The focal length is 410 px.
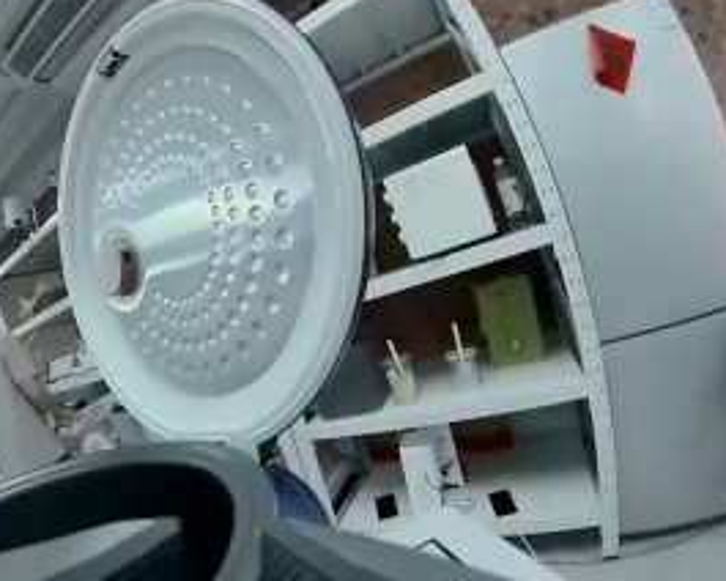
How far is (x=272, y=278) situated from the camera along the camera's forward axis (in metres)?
0.20

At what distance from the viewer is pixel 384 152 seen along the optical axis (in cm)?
134.8

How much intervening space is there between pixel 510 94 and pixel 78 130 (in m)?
1.09

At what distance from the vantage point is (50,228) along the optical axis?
167.5 cm

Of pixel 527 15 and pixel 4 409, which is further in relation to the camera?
pixel 527 15

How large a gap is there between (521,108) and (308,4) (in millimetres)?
1297

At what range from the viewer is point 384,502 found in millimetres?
1494

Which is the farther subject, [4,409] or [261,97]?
[4,409]

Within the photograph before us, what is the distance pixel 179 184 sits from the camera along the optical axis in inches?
8.80

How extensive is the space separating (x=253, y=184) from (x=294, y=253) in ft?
0.14

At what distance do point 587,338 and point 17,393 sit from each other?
2.02 metres

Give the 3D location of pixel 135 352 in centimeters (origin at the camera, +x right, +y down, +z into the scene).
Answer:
(-16.1, 4.5, 26.4)

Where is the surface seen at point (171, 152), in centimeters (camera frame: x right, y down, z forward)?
(-11.0, -8.6, 22.3)

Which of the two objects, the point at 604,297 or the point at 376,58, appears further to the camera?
the point at 376,58

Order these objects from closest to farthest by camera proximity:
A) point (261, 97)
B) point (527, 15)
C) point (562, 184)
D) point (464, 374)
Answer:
point (261, 97) → point (562, 184) → point (464, 374) → point (527, 15)

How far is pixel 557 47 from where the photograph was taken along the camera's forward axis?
1.06 metres

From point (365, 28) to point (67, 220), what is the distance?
1.39 metres

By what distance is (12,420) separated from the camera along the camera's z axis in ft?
3.99

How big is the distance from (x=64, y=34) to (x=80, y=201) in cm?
191.0

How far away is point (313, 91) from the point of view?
16.1 centimetres

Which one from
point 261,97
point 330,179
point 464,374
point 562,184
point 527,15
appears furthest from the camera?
point 527,15

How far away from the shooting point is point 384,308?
187.4 centimetres

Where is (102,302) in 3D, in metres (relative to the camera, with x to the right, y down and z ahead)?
(-0.197, 0.008, 0.273)
